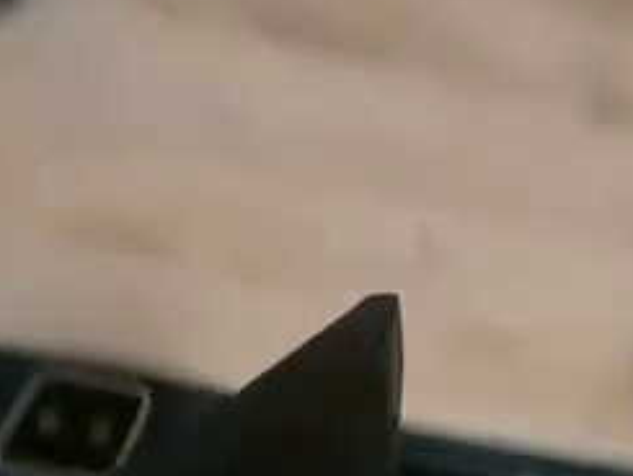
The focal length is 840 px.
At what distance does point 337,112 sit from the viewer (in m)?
0.280

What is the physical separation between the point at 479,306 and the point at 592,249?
0.049 metres

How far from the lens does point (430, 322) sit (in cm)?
32.3

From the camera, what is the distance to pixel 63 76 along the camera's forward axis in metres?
0.292

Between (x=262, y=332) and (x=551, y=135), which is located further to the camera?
(x=262, y=332)

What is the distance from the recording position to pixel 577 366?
12.76 inches

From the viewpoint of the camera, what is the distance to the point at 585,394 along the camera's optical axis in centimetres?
33.1

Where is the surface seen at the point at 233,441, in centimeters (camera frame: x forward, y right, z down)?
(7.0, -0.6, 1.6)

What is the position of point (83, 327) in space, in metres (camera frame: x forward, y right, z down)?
(0.353, -0.087, 0.034)

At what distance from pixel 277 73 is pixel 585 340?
15.3 cm

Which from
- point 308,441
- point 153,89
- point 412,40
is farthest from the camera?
point 153,89

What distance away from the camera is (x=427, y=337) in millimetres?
328

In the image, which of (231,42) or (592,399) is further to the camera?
(592,399)

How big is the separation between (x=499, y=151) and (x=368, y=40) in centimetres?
5.8

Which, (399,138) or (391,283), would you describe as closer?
(399,138)

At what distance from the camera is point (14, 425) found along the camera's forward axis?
330 mm

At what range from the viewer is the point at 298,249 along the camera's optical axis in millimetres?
315

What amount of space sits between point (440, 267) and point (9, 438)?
0.532 ft

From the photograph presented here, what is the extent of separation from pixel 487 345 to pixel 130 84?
0.526ft

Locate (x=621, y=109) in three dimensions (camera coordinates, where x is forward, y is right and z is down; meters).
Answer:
(0.260, 0.099, -0.041)

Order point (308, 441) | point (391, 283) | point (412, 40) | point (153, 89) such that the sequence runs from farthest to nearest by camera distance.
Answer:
point (391, 283)
point (153, 89)
point (412, 40)
point (308, 441)

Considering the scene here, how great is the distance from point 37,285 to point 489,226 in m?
0.173

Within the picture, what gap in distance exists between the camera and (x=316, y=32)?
0.871 feet
